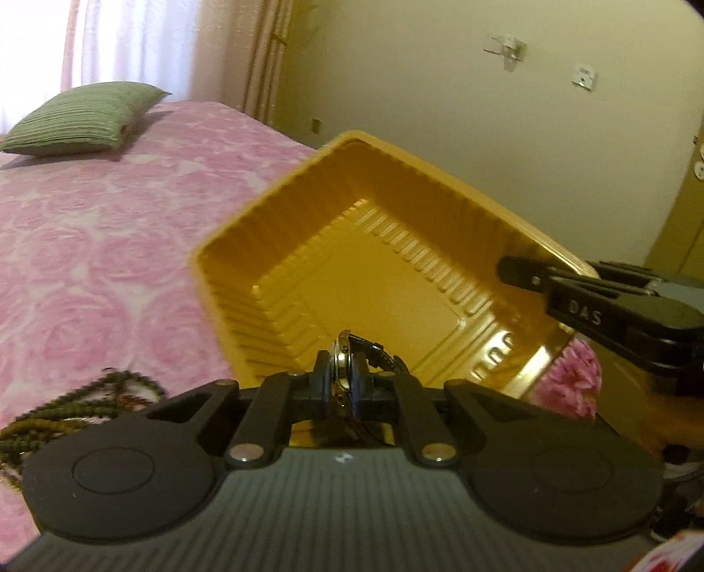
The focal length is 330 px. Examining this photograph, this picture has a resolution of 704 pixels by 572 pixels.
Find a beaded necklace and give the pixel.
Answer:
[66,414]

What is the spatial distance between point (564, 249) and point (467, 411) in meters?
0.155

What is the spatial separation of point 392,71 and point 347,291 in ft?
4.893

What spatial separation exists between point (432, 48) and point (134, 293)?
1.485m

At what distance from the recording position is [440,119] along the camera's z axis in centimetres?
127.3

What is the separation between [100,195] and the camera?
0.425 m

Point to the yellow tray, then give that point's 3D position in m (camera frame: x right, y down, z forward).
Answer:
[374,247], at (0.028, -0.029, 0.304)

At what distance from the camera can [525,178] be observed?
1.083 m

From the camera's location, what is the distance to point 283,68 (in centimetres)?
170.1

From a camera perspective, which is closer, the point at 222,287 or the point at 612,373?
the point at 222,287

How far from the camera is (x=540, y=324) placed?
0.203 m

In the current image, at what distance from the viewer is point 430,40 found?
1.143m

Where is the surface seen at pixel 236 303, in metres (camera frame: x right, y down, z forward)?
(-0.091, 0.021, 0.268)

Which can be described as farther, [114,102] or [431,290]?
[114,102]

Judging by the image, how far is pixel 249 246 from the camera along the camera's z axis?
303mm

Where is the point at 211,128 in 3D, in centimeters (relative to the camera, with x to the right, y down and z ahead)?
(-35.1, -39.9, 75.9)

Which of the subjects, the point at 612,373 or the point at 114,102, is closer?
the point at 114,102

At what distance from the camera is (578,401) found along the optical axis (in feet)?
0.854

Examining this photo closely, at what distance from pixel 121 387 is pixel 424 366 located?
22.9cm

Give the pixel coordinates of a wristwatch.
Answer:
(348, 352)
